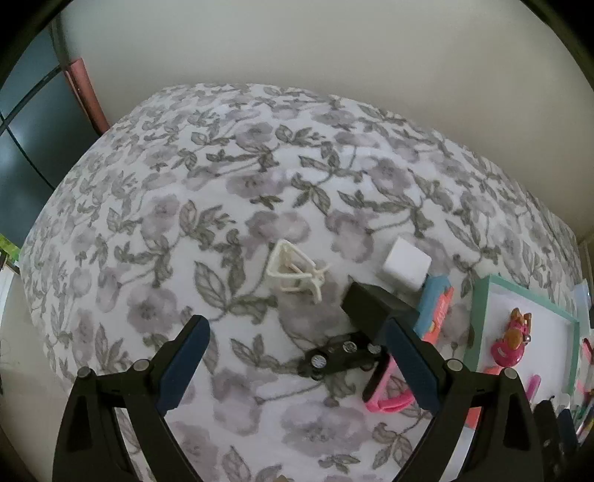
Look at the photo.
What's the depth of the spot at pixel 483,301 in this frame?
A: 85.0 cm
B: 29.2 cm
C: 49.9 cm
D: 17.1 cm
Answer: D
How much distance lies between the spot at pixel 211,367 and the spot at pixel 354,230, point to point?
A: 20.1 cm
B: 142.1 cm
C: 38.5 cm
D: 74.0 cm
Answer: A
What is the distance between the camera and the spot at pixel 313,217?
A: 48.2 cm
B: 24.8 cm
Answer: B
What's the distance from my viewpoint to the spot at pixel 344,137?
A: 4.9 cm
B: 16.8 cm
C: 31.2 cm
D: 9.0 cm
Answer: C
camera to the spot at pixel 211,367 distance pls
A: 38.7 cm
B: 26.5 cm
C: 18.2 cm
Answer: C
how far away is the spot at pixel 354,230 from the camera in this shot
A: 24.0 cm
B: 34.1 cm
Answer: A
